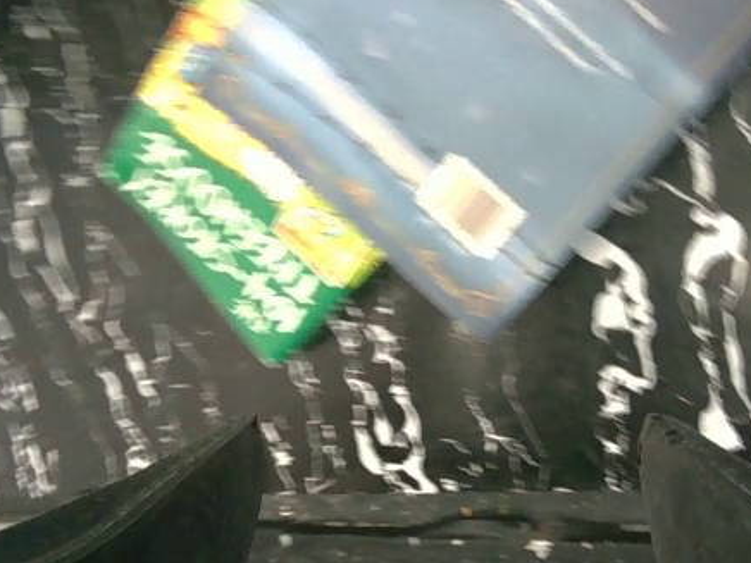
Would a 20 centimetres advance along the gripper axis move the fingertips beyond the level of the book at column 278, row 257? Yes
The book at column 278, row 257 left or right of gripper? Left
